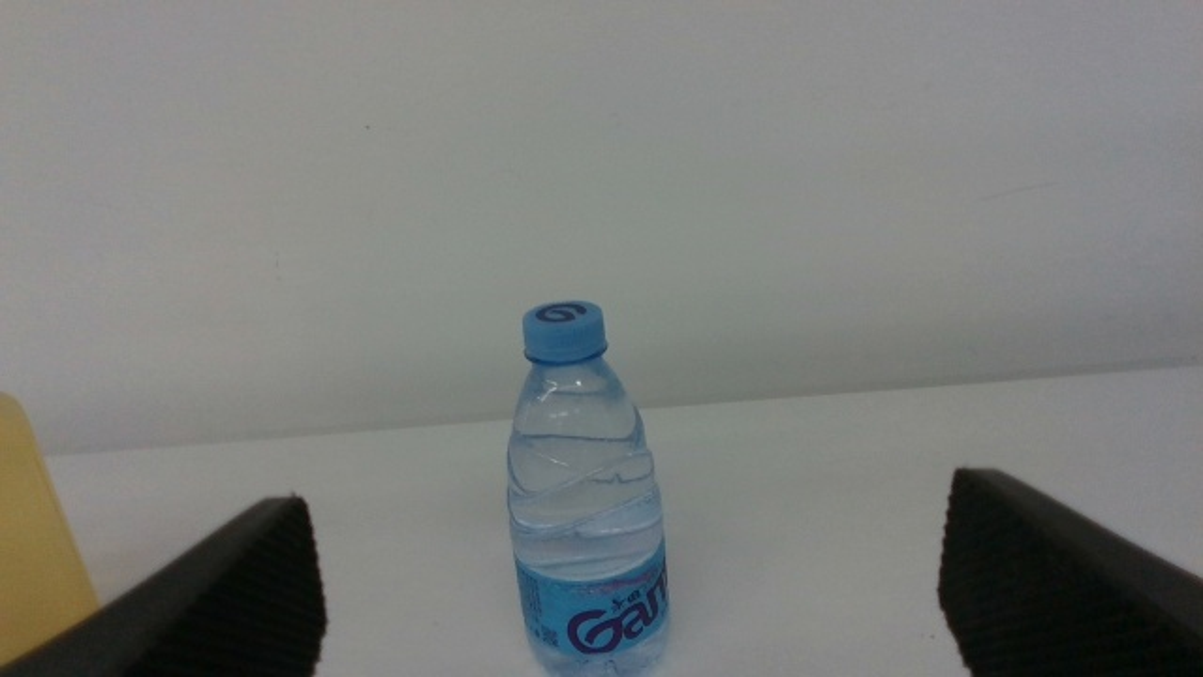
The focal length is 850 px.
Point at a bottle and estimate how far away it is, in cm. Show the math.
Position in the image: (587, 523)
Opposite edges: (507, 495), (657, 483)
Span in the image = sqrt((657 - 507)^2 + (495 - 483)^2) = 150 px
Actual span ≈ 6.0 cm
Distance from the camera = focal length * actual span / span in the image = 850 * 6.0 / 150 = 34.0 cm
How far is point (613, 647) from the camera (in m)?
0.343
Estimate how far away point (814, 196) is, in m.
0.598
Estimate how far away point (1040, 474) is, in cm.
48.6
